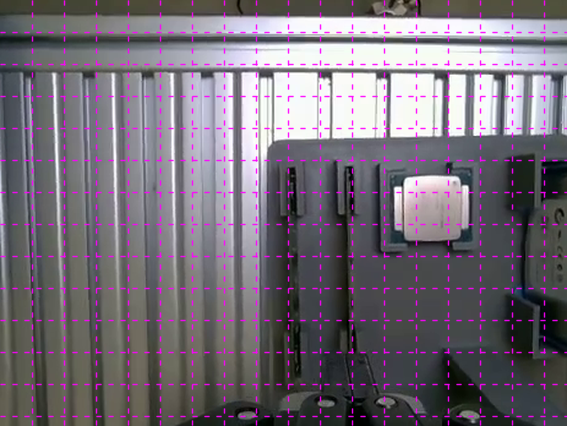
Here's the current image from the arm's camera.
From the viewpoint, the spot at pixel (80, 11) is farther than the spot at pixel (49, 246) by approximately 34.1 in.
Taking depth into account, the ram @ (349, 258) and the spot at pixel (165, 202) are 5.2 in apart.
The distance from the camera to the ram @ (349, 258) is 12.6 in.
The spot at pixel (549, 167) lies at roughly 11.3 in from the camera.
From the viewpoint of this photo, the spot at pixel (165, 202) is 13.2 in away.
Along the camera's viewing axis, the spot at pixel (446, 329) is 12.7 in out.
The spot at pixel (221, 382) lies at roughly 13.2 in from the camera.
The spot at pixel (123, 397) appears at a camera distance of 13.3 in.
